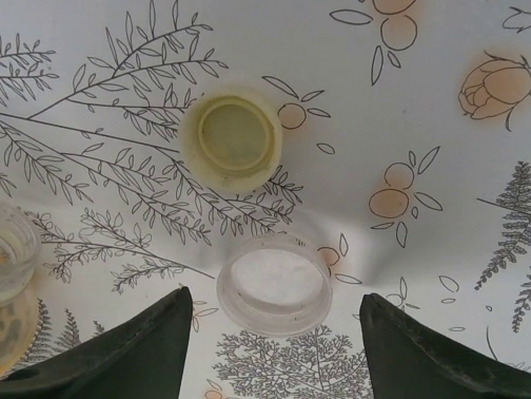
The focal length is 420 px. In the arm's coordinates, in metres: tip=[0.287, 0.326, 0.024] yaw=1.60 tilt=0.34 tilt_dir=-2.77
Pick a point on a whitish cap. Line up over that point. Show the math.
Whitish cap: at (274, 283)
Going straight down, the gripper lands at: (278, 283)
Gap right in the picture ≈ -0.002 m
Gap up in the picture ≈ 0.000 m
Picture right, in the arm's axes = (cos(yaw), sin(yaw)) = (cos(1.60), sin(1.60)) = (-0.029, 1.000)
Picture up, in the arm's axes = (-sin(yaw), cos(yaw)) = (-1.000, -0.029)
Move = gap right · picture right + gap up · picture up = -0.002 · (-0.029, 1.000) + 0.000 · (-1.000, -0.029) = (0.000, -0.002) m
Goal = tip + move = (0.287, 0.326) + (0.000, -0.002) = (0.287, 0.324) m
Distance to move = √(0.000² + (-0.002)²) = 0.002 m
Lined up to begin with (within 0.02 m)? 0.002 < 0.02, so yes
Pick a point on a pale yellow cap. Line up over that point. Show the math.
Pale yellow cap: at (231, 140)
Going straight down, the gripper lands at: (278, 283)
Gap right in the picture ≈ -0.015 m
Gap up in the picture ≈ 0.054 m
Picture right, in the arm's axes = (cos(yaw), sin(yaw)) = (cos(1.60), sin(1.60)) = (-0.029, 1.000)
Picture up, in the arm's axes = (-sin(yaw), cos(yaw)) = (-1.000, -0.029)
Move = gap right · picture right + gap up · picture up = -0.015 · (-0.029, 1.000) + 0.054 · (-1.000, -0.029) = (-0.054, -0.017) m
Goal = tip + move = (0.287, 0.326) + (-0.054, -0.017) = (0.233, 0.309) m
Distance to move = √((-0.054)² + (-0.017)²) = 0.057 m
Lined up to begin with (within 0.02 m)? 0.057 ≥ 0.02, so no
